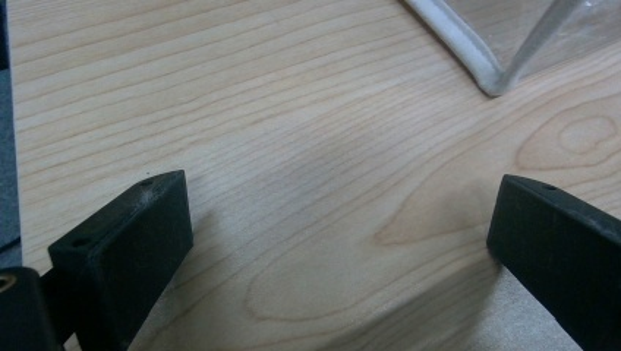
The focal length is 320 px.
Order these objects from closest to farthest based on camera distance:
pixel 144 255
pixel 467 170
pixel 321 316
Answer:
pixel 144 255
pixel 321 316
pixel 467 170

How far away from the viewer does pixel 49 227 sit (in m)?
0.103

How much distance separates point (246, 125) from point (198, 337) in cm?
7.2

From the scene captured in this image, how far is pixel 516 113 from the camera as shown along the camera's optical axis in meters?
0.124

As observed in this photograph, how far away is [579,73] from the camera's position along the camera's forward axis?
0.132 metres

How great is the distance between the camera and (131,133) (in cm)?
11.7

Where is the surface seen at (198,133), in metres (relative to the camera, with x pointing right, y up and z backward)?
(-0.042, 0.016, -0.118)

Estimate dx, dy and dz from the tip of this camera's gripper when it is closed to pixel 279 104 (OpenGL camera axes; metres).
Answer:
(-0.022, 0.035, -0.011)

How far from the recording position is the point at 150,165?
0.370ft

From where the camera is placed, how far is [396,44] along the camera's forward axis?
13.9 cm

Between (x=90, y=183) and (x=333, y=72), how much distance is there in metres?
0.100

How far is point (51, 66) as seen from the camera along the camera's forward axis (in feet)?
0.424

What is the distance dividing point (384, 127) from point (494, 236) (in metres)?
0.052

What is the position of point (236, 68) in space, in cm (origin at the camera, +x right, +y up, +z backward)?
(-3.1, 4.5, -13.1)

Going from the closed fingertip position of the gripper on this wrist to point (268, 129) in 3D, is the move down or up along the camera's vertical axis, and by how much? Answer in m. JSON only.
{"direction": "up", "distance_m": 0.025}

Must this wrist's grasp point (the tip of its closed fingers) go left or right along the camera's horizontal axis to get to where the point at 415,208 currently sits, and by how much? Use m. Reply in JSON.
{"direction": "right", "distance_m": 0.026}

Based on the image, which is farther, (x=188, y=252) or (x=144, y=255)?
(x=188, y=252)

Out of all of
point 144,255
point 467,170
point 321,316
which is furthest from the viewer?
point 467,170

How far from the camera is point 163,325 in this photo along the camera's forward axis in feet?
0.302

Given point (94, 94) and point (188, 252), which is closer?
point (188, 252)

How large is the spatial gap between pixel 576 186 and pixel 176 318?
139 millimetres

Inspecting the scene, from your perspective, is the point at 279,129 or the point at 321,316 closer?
the point at 321,316

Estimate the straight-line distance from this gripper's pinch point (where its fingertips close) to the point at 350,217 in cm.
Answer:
1.1

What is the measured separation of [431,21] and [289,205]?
4.27 inches

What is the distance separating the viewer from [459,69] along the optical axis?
0.133 metres

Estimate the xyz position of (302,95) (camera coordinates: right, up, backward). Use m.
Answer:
(-0.003, 0.032, -0.126)

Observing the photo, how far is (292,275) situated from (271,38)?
0.100 m
